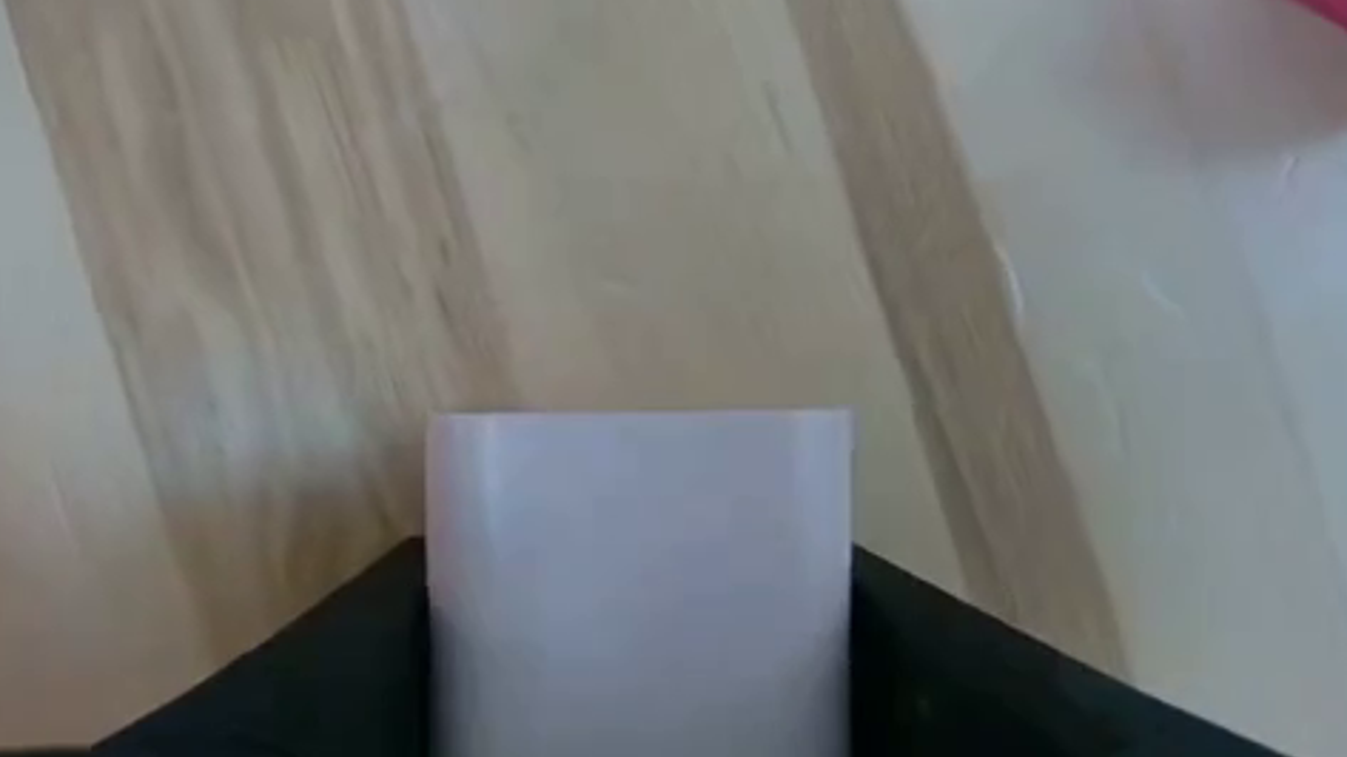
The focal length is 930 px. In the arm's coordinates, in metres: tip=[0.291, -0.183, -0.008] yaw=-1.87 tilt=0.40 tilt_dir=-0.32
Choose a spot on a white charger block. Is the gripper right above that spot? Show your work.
White charger block: at (639, 627)
Where the gripper would land: (639, 585)
Gap right in the image ~ -0.002 m
Gap up in the image ~ -0.001 m
Image right, in the arm's axes = (cos(yaw), sin(yaw)) = (cos(-1.87), sin(-1.87)) = (-0.295, -0.956)
Image up, in the arm's axes = (-sin(yaw), cos(yaw)) = (0.956, -0.295)
Move = gap right * image right + gap up * image up = -0.002 * (-0.295, -0.956) + (-0.001) * (0.956, -0.295) = (0.000, 0.002) m
Target = tip + move = (0.291, -0.183) + (0.000, 0.002) = (0.291, -0.181) m
Distance to move = sqrt(0.000**2 + 0.002**2) = 0.002 m
Lined up (within 0.02 m)? 0.002 < 0.02, so yes
